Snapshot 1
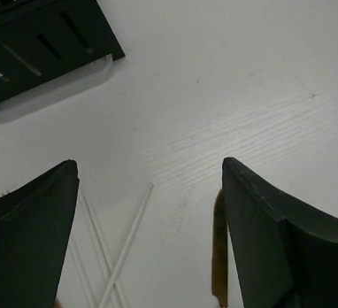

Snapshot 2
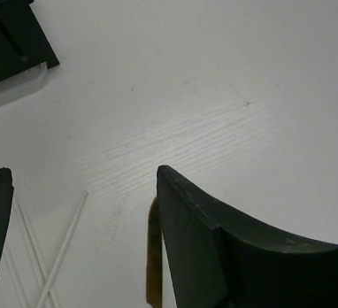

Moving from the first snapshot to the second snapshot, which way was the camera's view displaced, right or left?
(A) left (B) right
B
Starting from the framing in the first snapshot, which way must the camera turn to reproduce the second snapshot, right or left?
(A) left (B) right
B
